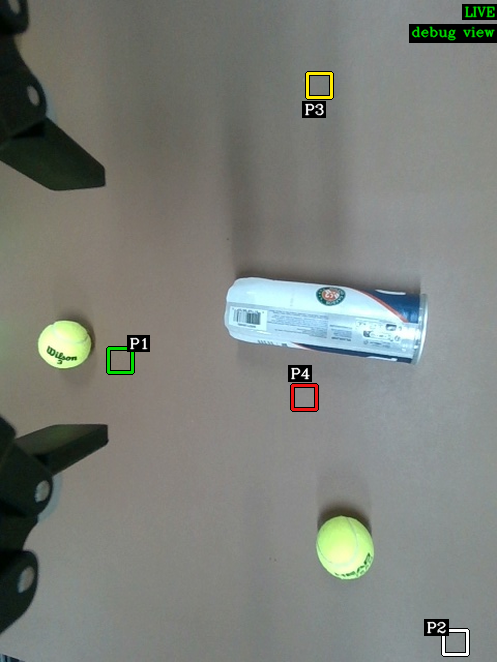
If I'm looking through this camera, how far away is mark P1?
Approximately 23 in.
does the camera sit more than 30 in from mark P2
No.
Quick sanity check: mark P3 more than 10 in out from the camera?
Yes.
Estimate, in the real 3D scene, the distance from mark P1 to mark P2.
Approximately 22 in.
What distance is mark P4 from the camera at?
Approximately 20 in.
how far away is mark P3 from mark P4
Approximately 14 in.
